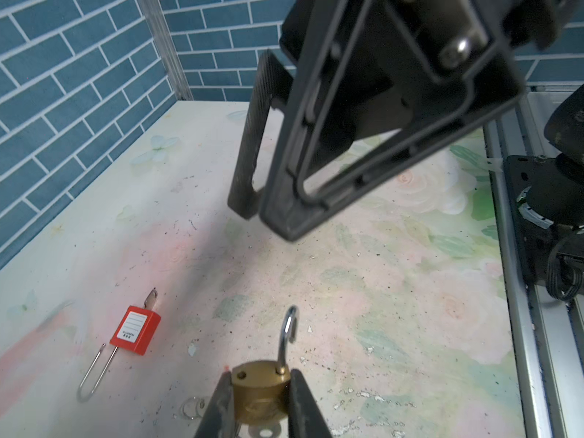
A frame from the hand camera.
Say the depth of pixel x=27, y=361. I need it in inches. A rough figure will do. 10
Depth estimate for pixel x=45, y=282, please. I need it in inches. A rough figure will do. 13
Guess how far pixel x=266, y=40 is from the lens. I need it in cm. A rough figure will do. 60
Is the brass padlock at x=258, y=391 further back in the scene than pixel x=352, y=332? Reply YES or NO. NO
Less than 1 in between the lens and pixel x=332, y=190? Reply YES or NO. NO
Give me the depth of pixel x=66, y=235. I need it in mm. 396
